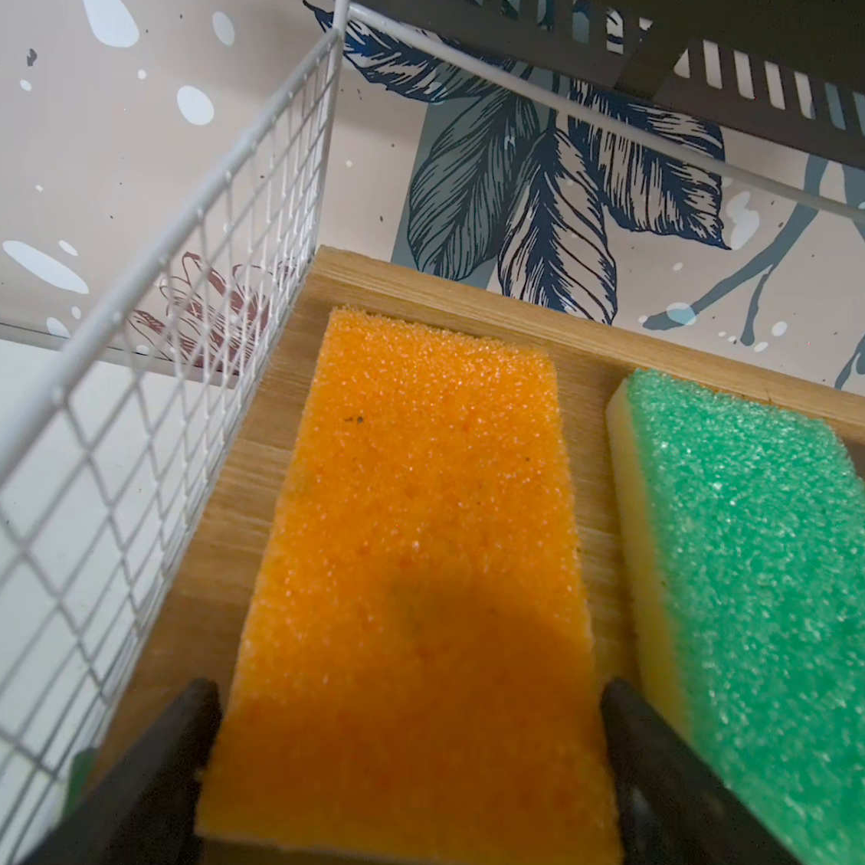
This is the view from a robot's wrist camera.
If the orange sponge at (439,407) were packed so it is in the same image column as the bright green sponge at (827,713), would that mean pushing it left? no
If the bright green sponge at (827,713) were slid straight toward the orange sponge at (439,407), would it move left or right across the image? left
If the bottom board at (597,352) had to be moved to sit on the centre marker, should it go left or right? left
